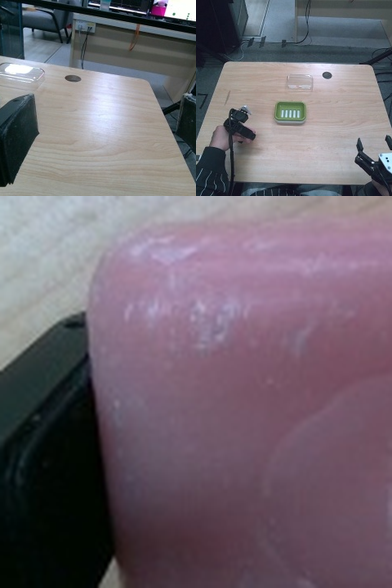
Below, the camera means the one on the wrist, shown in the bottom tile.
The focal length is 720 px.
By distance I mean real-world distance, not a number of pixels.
measured distance point (195, 293) to point (143, 530) ... 27 mm
point (143, 530) distance to camera ... 82 mm
foreground pick, point (8, 276) vs point (54, 391) ... point (54, 391)
depth at point (64, 395) ... 83 mm
measured depth of point (18, 368) ... 88 mm
